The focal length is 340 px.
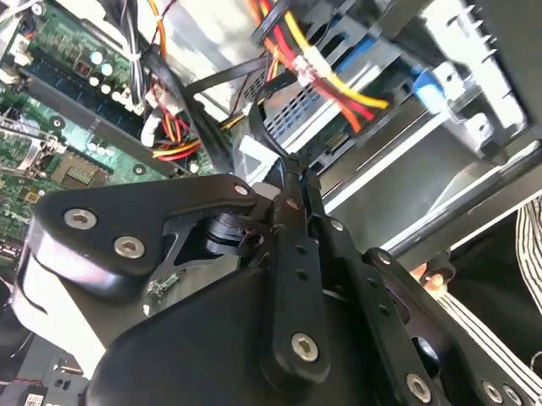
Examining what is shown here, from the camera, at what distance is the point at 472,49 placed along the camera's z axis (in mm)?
125

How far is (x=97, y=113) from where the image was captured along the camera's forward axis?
0.245 metres

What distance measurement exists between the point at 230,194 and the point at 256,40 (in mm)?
83

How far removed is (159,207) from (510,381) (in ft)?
0.323

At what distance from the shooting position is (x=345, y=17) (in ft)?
0.676

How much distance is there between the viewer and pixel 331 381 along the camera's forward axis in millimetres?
66

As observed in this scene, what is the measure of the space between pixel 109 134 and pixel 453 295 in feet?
2.517

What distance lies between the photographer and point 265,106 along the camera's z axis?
0.223m

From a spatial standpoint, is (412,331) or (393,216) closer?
(412,331)

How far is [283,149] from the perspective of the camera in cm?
17.1

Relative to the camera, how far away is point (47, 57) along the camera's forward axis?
24.2 centimetres

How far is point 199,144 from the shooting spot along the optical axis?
0.794 ft

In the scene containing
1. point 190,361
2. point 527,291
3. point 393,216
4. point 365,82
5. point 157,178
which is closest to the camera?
point 190,361

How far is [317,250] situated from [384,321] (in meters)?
0.025

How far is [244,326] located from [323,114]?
117 mm

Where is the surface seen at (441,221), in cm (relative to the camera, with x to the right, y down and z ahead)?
(9.4, 1.1, 18.2)

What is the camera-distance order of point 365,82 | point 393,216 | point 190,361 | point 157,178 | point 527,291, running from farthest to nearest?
point 527,291, point 157,178, point 393,216, point 365,82, point 190,361

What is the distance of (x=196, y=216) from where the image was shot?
96 millimetres

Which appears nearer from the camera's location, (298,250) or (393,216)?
(298,250)

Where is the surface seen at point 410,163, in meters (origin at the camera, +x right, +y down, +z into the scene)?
(0.099, -0.027, 0.235)

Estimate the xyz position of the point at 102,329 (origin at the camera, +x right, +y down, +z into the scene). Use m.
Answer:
(-0.031, 0.024, 0.062)

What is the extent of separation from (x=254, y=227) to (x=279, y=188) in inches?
1.18

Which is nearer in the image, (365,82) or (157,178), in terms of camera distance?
(365,82)
